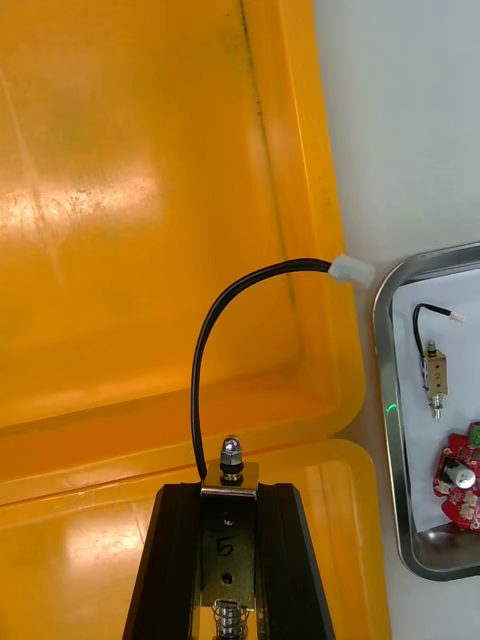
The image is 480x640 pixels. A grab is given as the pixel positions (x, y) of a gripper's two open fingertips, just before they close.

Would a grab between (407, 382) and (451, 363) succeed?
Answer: Yes

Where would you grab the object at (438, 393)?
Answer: [[405, 383], [452, 373]]

